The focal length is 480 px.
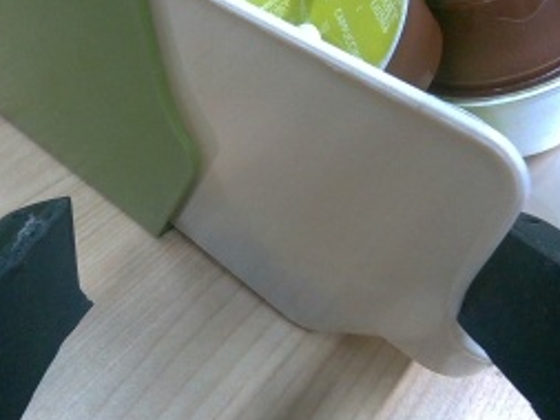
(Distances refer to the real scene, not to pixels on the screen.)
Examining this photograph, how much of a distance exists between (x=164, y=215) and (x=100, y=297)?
0.041m

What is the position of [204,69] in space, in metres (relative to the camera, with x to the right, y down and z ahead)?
(-0.014, -0.027, 0.090)

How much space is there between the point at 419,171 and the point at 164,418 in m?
0.117

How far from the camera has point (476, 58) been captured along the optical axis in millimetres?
164

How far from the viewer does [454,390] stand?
161mm

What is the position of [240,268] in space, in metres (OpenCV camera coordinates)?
(-0.014, 0.021, 0.168)

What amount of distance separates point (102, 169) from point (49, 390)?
0.080 metres

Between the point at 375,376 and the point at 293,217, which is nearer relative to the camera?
the point at 293,217

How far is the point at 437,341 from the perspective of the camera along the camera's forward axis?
0.105 metres

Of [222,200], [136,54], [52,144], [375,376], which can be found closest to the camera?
[136,54]

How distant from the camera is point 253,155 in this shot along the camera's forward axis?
101 millimetres

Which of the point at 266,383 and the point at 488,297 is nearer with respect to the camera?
the point at 488,297

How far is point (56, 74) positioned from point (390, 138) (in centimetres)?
11.5

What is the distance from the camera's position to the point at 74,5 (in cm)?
11.0

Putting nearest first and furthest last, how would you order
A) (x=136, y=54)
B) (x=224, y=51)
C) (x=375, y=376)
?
(x=224, y=51) < (x=136, y=54) < (x=375, y=376)

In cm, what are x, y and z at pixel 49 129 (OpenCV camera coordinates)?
(-9.3, -3.3, 18.5)

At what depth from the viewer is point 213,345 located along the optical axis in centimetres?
16.3

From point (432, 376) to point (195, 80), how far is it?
4.91 inches

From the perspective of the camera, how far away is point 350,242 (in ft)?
0.332

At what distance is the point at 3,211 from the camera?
0.190m

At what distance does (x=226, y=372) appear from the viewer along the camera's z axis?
6.24 inches

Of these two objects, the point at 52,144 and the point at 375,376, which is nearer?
the point at 375,376
